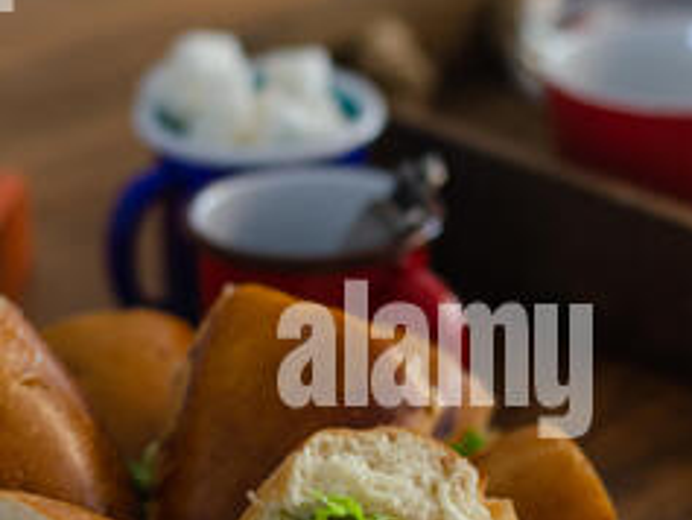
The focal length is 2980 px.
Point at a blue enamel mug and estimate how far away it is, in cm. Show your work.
Location: (205, 170)
Endpoints: (109, 252), (375, 89)
Apparent span = sqrt((375 - 109)^2 + (252 - 89)^2) = 312 px
Physical span ≈ 10.6 cm
Depth = focal length * physical span / apparent span = 2980 * 10.6 / 312 = 101.2 cm
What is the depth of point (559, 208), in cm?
101.2
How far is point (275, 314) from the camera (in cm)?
81.4
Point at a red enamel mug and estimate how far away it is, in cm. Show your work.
Location: (316, 238)
Endpoints: (188, 220), (427, 252)
Apparent span = sqrt((427 - 188)^2 + (252 - 220)^2) = 241 px
Physical span ≈ 7.7 cm
Depth = focal length * physical span / apparent span = 2980 * 7.7 / 241 = 95.2 cm
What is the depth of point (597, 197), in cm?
99.7
